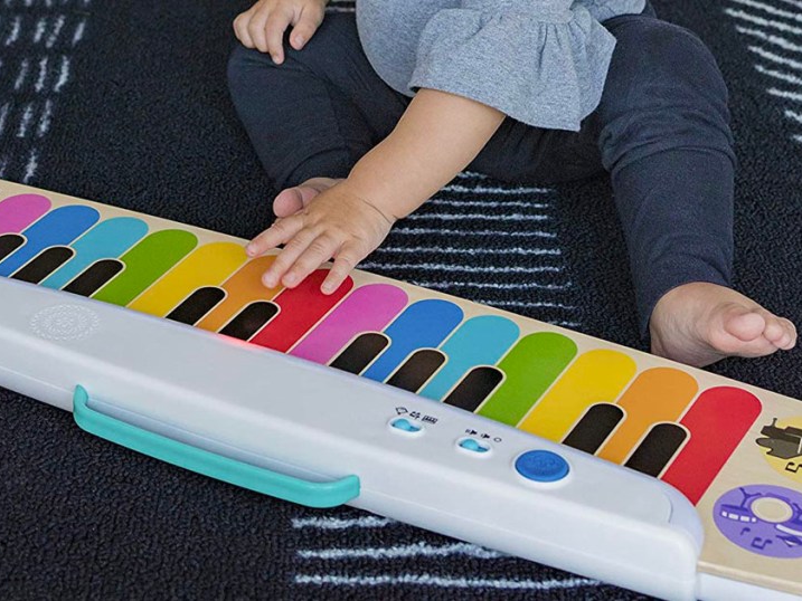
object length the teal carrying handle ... 0.16 meters.
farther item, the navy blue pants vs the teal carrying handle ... The navy blue pants.
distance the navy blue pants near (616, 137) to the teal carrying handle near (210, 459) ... 0.37 meters.
